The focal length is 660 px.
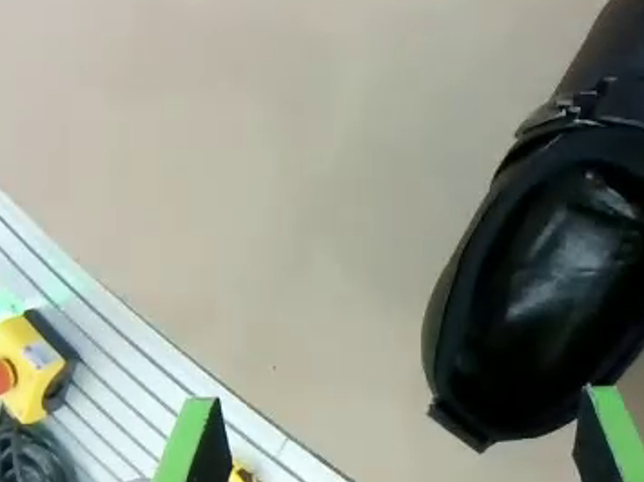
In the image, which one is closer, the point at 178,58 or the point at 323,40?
the point at 323,40

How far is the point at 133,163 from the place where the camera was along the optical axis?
0.370 meters

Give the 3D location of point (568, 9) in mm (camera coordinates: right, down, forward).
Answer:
(105, -100, 258)

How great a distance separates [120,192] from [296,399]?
157 millimetres

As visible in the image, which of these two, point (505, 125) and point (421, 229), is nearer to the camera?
point (505, 125)

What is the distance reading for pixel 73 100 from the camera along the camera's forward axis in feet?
1.263

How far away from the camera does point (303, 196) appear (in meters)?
0.327

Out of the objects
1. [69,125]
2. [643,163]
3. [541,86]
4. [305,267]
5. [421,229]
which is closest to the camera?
[643,163]

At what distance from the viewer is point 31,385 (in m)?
0.572

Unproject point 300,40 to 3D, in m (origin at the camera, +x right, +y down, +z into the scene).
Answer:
(-0.012, -0.098, 0.315)

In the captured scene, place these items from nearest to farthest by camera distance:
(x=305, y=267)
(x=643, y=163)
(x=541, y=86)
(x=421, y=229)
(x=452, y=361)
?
(x=643, y=163), (x=452, y=361), (x=541, y=86), (x=421, y=229), (x=305, y=267)

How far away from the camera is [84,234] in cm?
39.6

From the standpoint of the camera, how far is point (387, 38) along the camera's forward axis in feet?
0.970

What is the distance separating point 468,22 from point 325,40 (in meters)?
0.071

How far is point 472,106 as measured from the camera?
0.931 feet

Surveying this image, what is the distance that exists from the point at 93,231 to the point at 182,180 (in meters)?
0.078

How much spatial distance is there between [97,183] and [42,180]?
0.051 meters

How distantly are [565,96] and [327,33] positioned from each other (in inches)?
5.45

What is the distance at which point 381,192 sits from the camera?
1.014ft

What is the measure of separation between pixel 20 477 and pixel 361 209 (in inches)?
21.97

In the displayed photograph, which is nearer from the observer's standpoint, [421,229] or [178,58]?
[421,229]

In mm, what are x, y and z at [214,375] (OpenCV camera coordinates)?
(-62, 77, 368)

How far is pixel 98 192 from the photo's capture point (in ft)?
1.265
